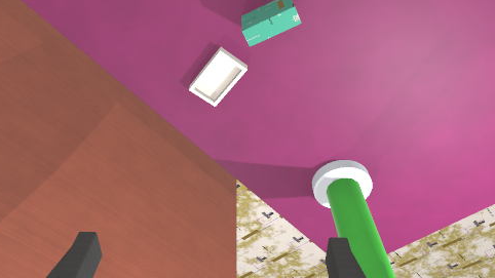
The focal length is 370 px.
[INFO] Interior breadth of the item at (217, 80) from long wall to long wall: 3.4 cm
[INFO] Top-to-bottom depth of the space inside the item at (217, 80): 0.8 cm
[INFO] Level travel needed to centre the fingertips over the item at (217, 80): 12.5 cm
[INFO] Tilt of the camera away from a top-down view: 37°
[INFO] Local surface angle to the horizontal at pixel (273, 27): 0°
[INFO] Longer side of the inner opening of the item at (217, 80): 6.1 cm
